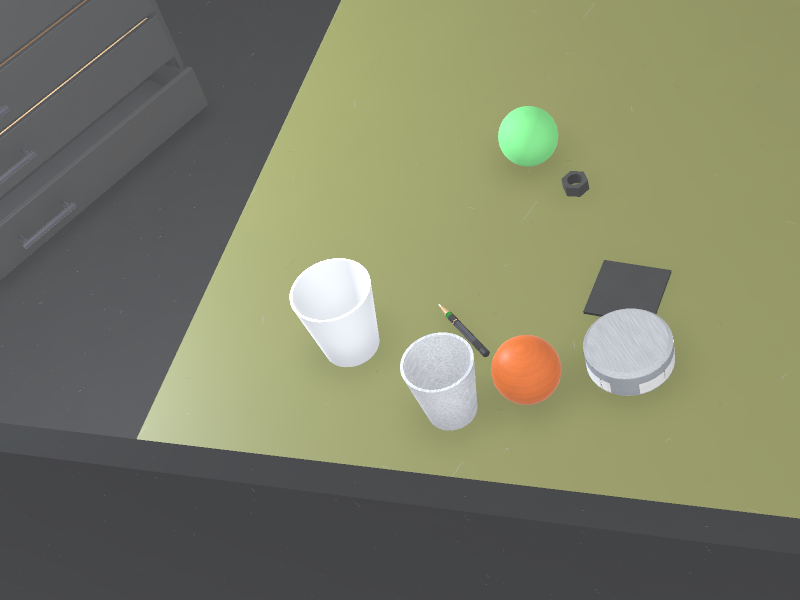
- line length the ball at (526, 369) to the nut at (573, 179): 0.3 m.
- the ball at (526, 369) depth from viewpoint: 1.2 m.
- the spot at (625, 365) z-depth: 1.2 m.
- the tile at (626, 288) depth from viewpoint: 1.3 m.
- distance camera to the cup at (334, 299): 1.4 m.
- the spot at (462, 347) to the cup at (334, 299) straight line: 0.2 m.
